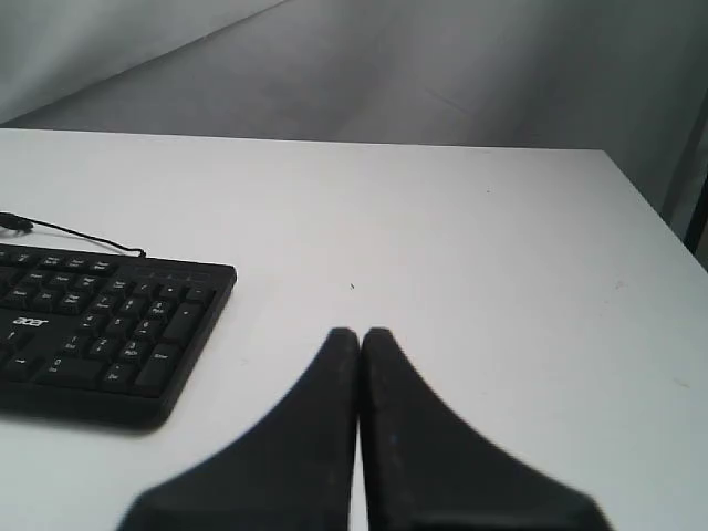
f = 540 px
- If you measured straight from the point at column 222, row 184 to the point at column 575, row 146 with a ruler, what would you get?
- About 61.5 centimetres.
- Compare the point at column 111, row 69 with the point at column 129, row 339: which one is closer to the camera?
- The point at column 129, row 339.
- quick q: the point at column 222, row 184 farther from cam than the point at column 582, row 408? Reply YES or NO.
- YES.
